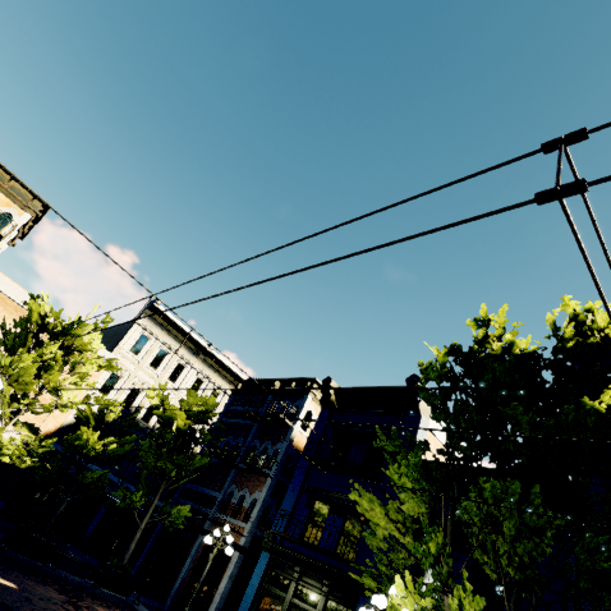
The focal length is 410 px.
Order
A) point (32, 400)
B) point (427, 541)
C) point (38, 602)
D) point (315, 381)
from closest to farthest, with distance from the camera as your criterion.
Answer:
point (427, 541)
point (38, 602)
point (32, 400)
point (315, 381)

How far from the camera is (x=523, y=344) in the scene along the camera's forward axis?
419 inches

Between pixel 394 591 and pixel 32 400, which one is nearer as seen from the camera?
pixel 394 591

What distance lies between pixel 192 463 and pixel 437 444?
10.4 meters

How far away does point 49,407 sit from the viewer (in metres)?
15.4

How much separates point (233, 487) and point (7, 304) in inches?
591

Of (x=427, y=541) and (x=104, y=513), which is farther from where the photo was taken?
(x=104, y=513)

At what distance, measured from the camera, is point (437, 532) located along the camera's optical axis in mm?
8667

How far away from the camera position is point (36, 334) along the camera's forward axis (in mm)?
15524

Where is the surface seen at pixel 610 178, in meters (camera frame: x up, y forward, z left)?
(0.67, 2.14, -1.60)

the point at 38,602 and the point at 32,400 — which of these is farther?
the point at 32,400

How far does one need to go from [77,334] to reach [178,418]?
17.6 feet

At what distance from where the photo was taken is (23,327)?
15229 mm

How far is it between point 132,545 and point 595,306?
1853 cm

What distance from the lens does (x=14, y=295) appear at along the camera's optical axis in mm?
21139

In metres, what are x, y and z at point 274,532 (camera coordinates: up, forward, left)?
(-8.74, 15.91, 1.20)

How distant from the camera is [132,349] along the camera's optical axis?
2626 cm

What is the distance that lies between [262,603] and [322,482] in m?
4.78

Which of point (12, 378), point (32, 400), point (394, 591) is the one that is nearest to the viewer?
point (394, 591)

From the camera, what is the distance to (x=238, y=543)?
1791 centimetres

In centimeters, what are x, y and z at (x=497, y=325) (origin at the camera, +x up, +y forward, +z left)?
(-57, 1179, -553)

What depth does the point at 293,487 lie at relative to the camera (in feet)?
59.2

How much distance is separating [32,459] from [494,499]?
14.9m
